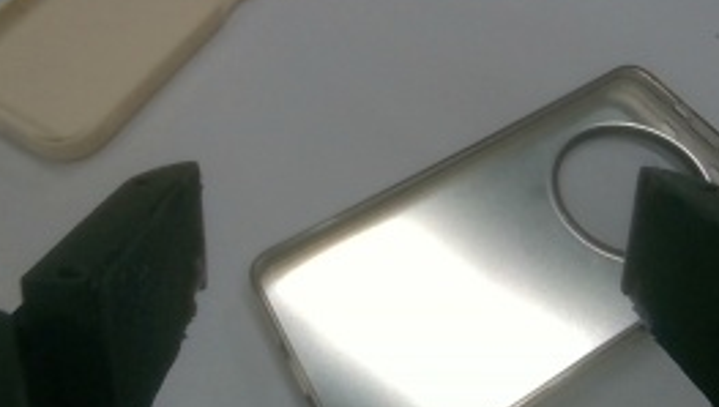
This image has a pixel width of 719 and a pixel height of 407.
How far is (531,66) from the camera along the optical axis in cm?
23.7

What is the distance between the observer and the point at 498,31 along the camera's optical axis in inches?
9.72

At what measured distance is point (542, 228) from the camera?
0.203m

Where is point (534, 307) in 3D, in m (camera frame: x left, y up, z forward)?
(-0.055, -0.032, 0.189)

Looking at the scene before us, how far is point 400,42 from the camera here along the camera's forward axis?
9.62 inches

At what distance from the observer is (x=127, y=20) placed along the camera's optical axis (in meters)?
0.249

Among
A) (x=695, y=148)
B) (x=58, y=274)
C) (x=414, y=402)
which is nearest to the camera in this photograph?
(x=58, y=274)

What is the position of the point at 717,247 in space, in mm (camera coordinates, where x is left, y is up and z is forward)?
(-47, -6, 78)

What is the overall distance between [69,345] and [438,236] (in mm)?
147

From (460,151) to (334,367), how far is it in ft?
0.291

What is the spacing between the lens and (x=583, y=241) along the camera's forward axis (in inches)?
7.88

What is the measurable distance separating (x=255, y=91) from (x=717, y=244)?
184mm

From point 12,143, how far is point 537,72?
0.671 ft

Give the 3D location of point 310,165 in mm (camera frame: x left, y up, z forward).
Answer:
(18, 14, 215)

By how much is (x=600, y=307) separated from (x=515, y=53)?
0.356 feet

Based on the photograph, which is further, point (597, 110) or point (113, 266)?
point (597, 110)

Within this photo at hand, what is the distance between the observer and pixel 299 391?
0.582ft

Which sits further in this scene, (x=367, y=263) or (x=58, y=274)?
(x=367, y=263)

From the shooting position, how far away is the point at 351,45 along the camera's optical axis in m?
0.244

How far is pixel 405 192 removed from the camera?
21.0 centimetres

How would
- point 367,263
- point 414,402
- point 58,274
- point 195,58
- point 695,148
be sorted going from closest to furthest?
1. point 58,274
2. point 414,402
3. point 367,263
4. point 695,148
5. point 195,58

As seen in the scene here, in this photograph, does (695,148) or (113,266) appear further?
(695,148)

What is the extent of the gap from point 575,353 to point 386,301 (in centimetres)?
5.9
